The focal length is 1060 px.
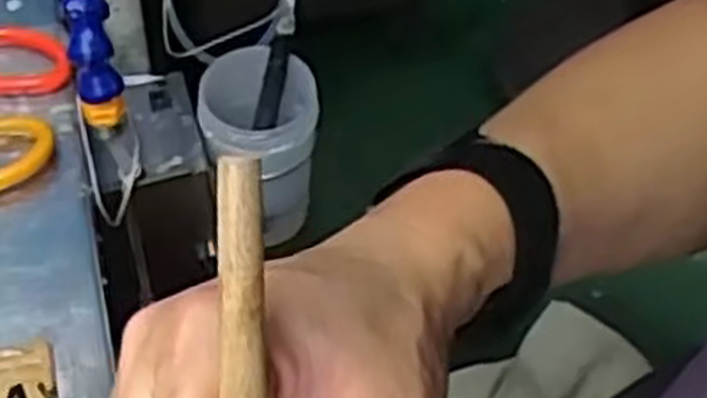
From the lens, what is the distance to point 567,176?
13.99 inches

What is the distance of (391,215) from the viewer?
0.327 metres

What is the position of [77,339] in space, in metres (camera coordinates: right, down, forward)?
(-0.128, 0.065, 0.492)

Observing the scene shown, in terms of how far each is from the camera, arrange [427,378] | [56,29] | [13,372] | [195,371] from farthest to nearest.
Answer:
[56,29]
[13,372]
[427,378]
[195,371]

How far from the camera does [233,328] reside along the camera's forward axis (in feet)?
0.768

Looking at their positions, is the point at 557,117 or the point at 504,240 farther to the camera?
the point at 557,117

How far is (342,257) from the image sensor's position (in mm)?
292

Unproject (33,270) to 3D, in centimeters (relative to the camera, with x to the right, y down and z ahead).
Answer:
(-15.7, 3.5, 51.6)

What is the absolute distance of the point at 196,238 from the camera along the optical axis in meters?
0.694

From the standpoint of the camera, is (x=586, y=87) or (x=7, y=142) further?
(x=7, y=142)

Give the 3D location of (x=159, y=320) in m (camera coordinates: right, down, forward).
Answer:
(-0.048, 0.030, 0.260)

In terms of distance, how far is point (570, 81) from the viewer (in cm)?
40.5

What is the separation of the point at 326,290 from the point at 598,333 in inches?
11.95

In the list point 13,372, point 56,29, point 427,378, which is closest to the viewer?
point 427,378

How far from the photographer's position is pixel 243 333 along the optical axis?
0.768ft

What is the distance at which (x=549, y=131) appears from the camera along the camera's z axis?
1.209 ft

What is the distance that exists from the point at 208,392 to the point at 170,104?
1.520ft

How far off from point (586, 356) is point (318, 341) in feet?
1.027

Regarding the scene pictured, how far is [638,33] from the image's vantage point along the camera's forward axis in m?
0.425

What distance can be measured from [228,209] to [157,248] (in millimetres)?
478

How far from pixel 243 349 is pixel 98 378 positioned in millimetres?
263

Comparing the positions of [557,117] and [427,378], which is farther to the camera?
[557,117]
